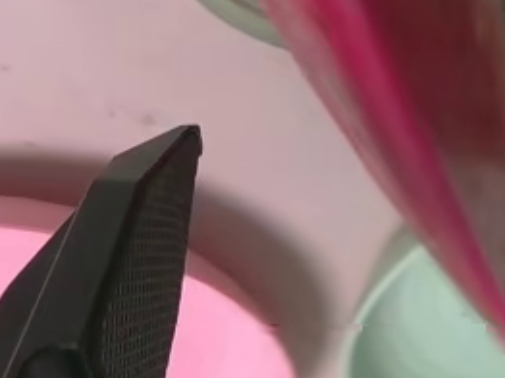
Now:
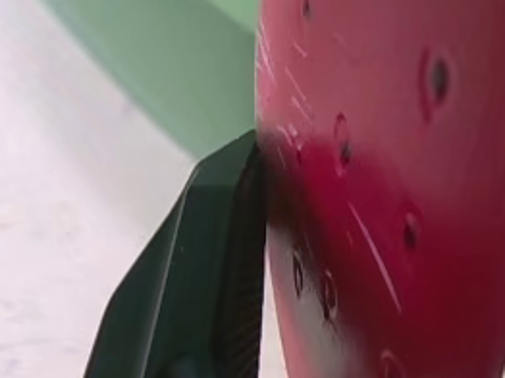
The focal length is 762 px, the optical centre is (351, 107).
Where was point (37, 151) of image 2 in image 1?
out of view
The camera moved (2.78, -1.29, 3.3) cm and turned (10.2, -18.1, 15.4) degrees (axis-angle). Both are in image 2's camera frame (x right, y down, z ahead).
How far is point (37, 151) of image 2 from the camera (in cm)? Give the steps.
Same point in image 1: out of view, so can't triangulate
Depth by eye ≈ 14.1 cm
